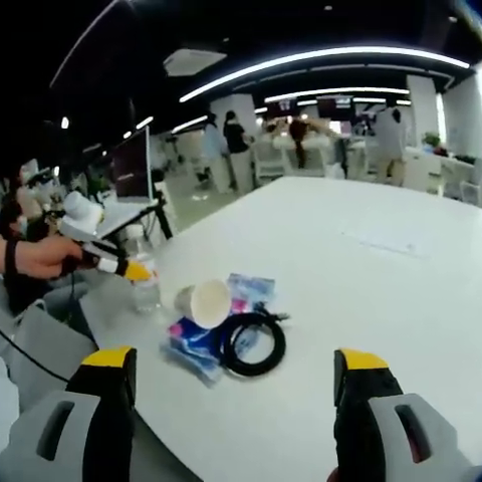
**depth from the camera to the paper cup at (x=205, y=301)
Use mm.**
294 mm.

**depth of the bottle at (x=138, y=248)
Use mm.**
360 mm.

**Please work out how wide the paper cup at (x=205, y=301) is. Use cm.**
7.4 cm.

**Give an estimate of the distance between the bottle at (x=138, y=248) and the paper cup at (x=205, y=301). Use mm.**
165 mm.

